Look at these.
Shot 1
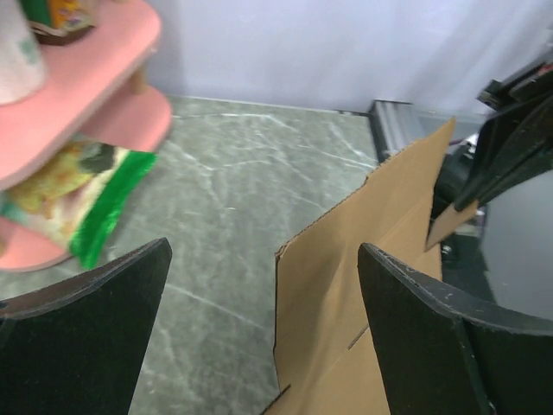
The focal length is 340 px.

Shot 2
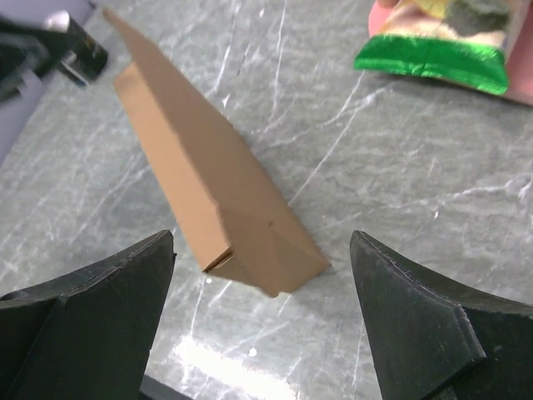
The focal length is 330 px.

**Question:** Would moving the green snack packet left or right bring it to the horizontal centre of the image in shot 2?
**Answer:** Left.

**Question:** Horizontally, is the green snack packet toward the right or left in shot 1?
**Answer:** Left.

